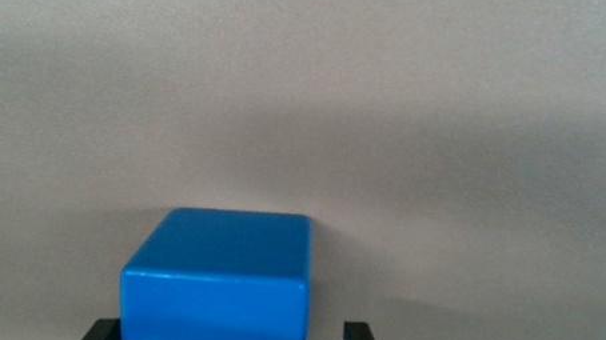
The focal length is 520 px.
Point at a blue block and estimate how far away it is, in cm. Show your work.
Position in the image: (215, 286)
Endpoints: (122, 317), (306, 328)
Size in the image = √((306 - 122)² + (328 - 317)²) = 184 px
Physical size ≈ 4.8 cm
Distance = focal length × physical size / size in the image = 520 × 4.8 / 184 = 13.6 cm
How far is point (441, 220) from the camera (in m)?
0.169
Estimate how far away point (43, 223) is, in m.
0.181
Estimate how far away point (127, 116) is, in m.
0.170
